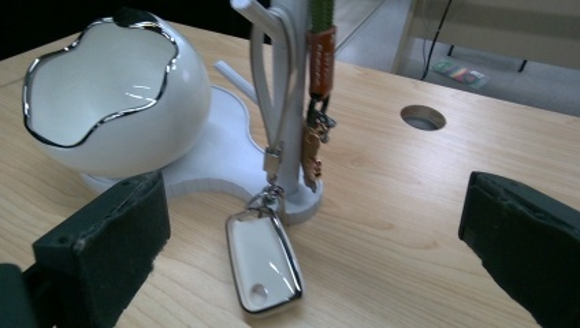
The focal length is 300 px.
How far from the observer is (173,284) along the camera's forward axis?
0.195 metres

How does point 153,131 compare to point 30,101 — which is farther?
point 30,101

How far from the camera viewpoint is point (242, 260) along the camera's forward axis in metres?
0.187

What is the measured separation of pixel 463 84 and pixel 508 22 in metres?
0.614

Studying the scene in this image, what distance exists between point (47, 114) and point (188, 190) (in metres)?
0.123

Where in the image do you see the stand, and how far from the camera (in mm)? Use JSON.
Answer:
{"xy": [290, 103], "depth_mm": 177}

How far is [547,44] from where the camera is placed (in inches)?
43.26

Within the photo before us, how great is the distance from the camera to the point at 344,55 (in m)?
1.896

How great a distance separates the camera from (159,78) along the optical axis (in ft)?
0.858

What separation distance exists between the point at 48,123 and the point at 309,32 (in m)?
0.213

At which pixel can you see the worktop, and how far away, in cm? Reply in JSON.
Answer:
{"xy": [411, 226], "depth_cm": 23.1}

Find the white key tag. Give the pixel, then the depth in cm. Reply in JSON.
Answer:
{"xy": [264, 263], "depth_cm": 18.5}

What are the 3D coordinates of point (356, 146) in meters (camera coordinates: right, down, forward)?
(0.067, -0.017, 0.296)

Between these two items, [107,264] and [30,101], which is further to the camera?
[30,101]

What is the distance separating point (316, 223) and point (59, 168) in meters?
0.237

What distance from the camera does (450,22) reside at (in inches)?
46.38

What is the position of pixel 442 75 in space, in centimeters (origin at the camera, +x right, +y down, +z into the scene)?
(90.3, -51.8, 174.3)

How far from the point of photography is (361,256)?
0.212 metres

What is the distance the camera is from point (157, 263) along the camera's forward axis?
0.675ft

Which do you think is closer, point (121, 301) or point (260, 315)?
point (121, 301)
